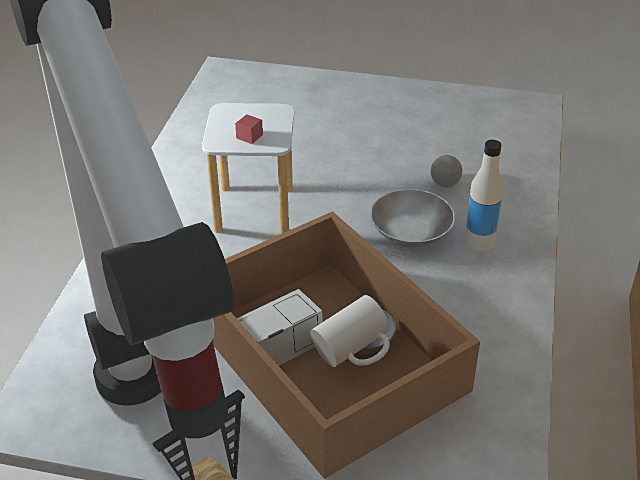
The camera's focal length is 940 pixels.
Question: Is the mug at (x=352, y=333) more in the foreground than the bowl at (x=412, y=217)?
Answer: Yes

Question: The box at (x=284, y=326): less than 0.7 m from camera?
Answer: No

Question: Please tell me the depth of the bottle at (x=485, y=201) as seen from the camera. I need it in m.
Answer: 1.74

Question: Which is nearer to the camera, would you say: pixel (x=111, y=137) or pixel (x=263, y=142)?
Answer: pixel (x=111, y=137)

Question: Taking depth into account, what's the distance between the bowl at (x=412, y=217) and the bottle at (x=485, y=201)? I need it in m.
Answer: 0.20

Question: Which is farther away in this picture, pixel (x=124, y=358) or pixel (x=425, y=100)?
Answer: pixel (x=425, y=100)

